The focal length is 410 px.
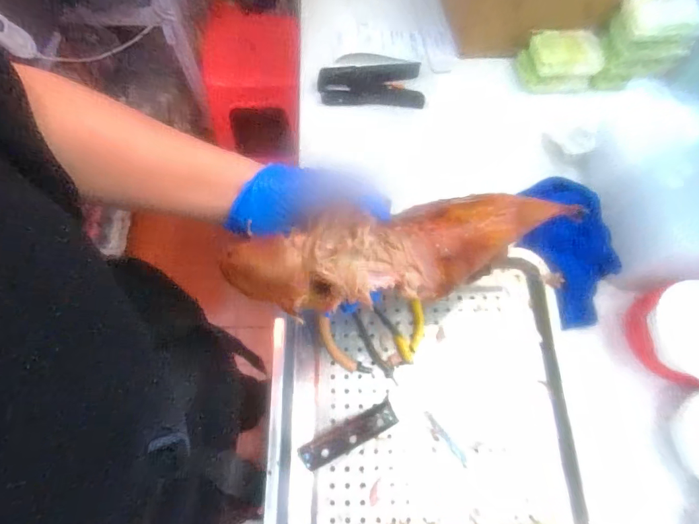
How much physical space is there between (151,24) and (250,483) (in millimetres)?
1230

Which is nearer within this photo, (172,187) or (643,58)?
(172,187)

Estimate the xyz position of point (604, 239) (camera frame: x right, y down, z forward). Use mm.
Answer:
(327, -29, 528)

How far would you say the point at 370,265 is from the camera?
32.6 cm

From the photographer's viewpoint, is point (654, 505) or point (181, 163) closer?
point (181, 163)

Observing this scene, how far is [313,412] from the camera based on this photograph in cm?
46.6

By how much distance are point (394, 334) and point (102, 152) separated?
1.153 feet

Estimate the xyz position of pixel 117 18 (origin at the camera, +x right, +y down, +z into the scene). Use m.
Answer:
(-0.635, -0.669, 1.129)

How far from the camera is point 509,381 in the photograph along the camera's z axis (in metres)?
0.484

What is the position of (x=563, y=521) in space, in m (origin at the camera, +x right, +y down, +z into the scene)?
(0.218, 0.263, 0.418)

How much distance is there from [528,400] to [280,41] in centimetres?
115.4

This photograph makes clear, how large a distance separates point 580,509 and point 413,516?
177mm

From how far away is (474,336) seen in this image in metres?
0.507

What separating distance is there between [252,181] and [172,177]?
0.063 metres

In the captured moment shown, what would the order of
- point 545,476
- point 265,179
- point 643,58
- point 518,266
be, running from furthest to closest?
point 643,58 > point 518,266 > point 545,476 > point 265,179

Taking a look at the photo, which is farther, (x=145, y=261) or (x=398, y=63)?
(x=398, y=63)

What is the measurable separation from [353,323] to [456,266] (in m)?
0.203

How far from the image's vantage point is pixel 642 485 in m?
0.485

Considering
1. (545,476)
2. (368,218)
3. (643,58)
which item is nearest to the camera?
(368,218)

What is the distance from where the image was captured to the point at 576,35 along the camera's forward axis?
632 millimetres

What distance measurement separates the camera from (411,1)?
2.610 feet

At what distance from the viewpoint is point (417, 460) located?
44.8cm

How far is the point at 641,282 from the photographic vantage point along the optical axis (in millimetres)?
559
